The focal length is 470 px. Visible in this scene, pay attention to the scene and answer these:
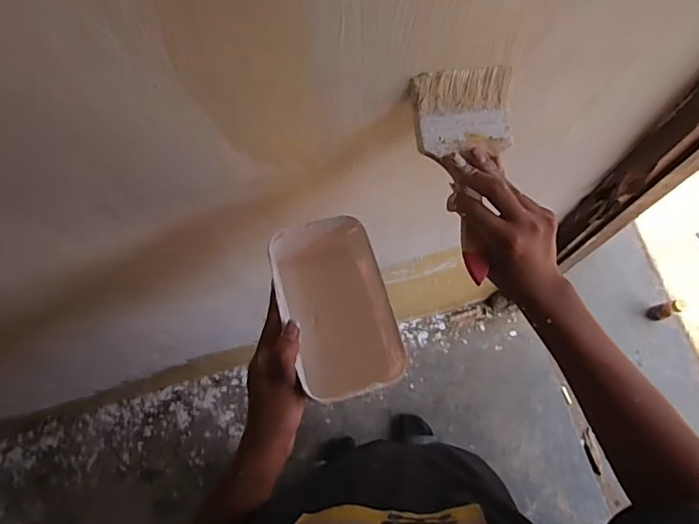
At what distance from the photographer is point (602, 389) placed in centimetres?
43.8

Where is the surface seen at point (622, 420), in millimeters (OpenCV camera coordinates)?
(245, 142, 426)

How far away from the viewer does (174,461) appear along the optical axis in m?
1.460

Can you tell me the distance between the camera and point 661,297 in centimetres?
156.4

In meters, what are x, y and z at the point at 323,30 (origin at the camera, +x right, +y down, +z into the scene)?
(-0.019, -0.170, 0.348)

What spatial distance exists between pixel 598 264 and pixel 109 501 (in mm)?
1751

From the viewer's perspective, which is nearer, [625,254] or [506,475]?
[506,475]

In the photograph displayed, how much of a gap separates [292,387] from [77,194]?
0.941ft

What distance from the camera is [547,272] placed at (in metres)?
0.445

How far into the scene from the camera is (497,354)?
4.970 feet

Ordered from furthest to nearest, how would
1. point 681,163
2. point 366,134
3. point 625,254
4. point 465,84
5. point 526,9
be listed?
point 625,254 > point 681,163 > point 366,134 > point 465,84 > point 526,9

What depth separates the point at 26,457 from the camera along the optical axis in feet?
4.826

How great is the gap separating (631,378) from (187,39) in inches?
17.98

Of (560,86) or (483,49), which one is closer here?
(483,49)

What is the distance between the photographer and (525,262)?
42.9 centimetres

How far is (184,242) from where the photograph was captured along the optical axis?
0.592m

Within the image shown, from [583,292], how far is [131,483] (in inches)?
62.98

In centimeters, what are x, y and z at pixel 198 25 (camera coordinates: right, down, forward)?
(-10.1, -15.8, 31.6)

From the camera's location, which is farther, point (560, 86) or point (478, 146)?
point (560, 86)

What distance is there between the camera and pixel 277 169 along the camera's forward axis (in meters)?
0.511

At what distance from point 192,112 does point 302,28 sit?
0.124m

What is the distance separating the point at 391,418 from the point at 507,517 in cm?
114.3

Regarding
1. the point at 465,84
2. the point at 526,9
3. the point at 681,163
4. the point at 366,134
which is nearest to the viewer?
the point at 526,9
